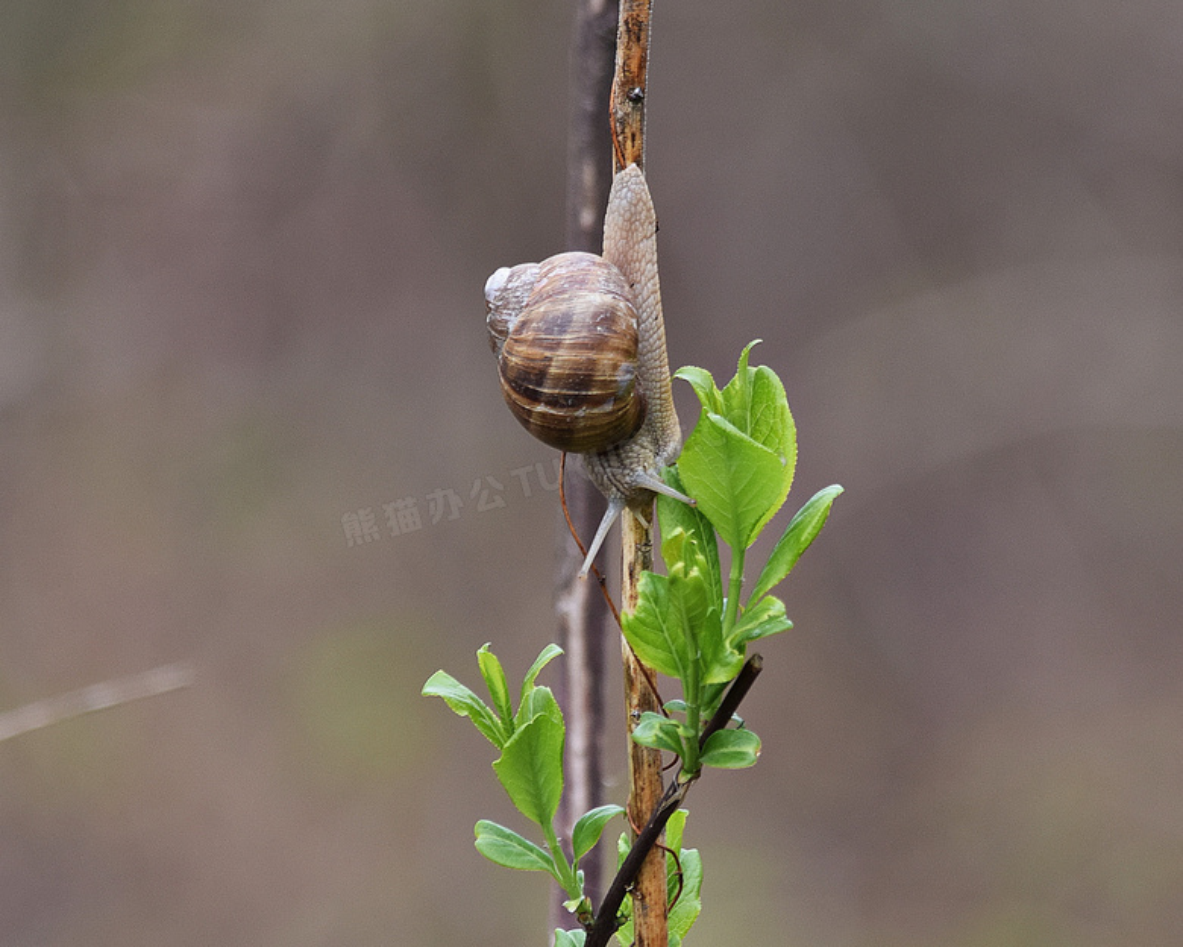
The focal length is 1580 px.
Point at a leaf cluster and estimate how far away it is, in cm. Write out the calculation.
Location: (693, 577)
Edges: (684, 774), (754, 343)
Size in the image = √((754 - 684)² + (774 - 343)²) = 437 px
True size ≈ 8.3 cm
Distance from the camera = focal length × true size / size in the image = 1580 × 8.3 / 437 = 30.0 cm
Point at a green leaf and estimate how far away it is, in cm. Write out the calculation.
Location: (731, 478)
Edges: (701, 418), (757, 531)
Size in the image = √((757 - 701)² + (531 - 418)²) = 126 px
True size ≈ 2.4 cm
Distance from the camera = focal length × true size / size in the image = 1580 × 2.4 / 126 = 30.1 cm
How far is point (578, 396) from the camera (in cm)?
32.3
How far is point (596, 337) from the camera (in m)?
0.326
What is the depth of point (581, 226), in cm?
36.0
